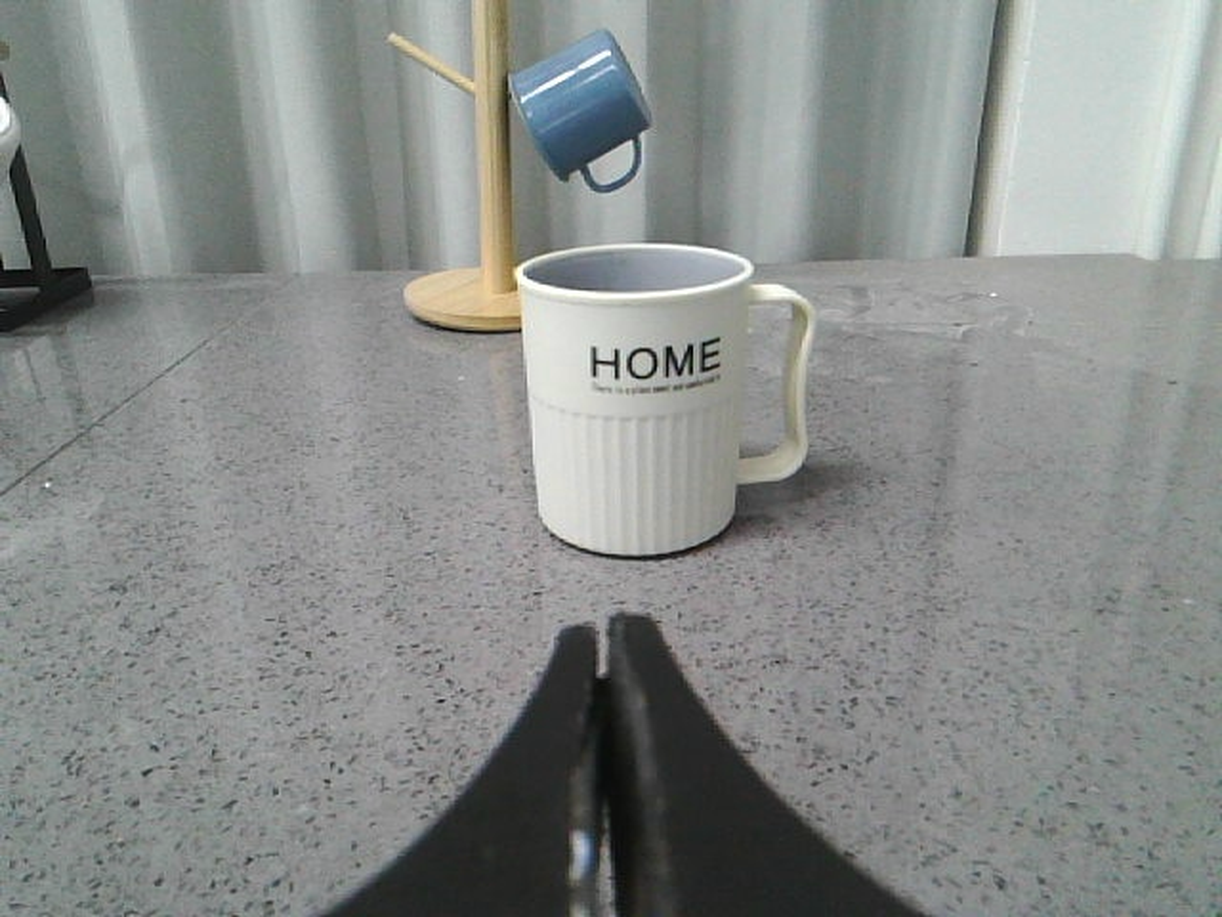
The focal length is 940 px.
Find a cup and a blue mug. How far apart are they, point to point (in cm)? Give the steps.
Cup: pixel (636, 402), depth ~ 30.6 cm
Blue mug: pixel (577, 111), depth ~ 56.9 cm
Offset in the image plane ~ 18.6 cm
Depth offset = 56.9 - 30.6 = 26.3 cm
Distance = sqrt(offset in the image plane**2 + depth offset**2) = sqrt(18.6**2 + 26.3**2) = 32.2 cm
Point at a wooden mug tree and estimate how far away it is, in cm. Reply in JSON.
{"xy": [491, 174], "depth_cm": 60.9}
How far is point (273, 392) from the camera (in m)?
0.50
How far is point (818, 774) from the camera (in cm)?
23.2
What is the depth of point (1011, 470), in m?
0.39
